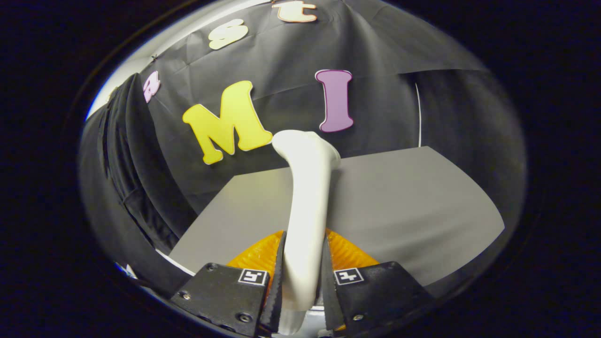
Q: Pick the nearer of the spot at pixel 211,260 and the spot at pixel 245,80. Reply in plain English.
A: From the camera's viewpoint, the closer of the spot at pixel 211,260 and the spot at pixel 245,80 is the spot at pixel 211,260.
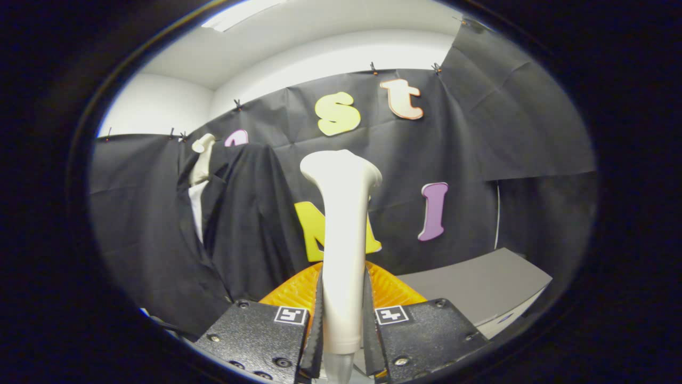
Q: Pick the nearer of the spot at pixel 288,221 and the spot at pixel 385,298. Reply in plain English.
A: From the camera's viewpoint, the closer of the spot at pixel 288,221 and the spot at pixel 385,298 is the spot at pixel 385,298.
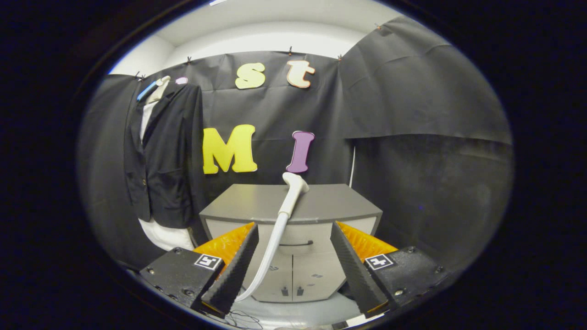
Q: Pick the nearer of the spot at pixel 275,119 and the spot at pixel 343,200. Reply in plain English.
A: From the camera's viewpoint, the closer of the spot at pixel 275,119 and the spot at pixel 343,200 is the spot at pixel 343,200.
